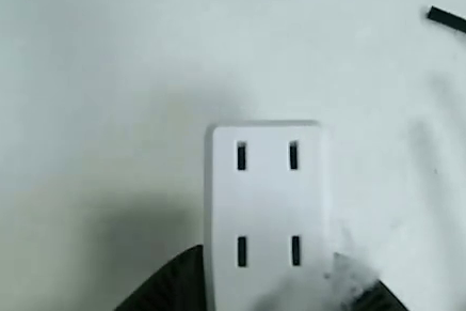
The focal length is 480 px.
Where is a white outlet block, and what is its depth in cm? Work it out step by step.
Pixel: (266, 249)
Edges: (206, 228), (326, 228)
Size in the image = 326 - 206 = 120 px
Actual size ≈ 2.8 cm
Depth = focal length * actual size / size in the image = 480 * 2.8 / 120 = 11.2 cm
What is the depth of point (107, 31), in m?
0.185
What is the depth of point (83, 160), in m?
0.174
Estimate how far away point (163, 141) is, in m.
0.178
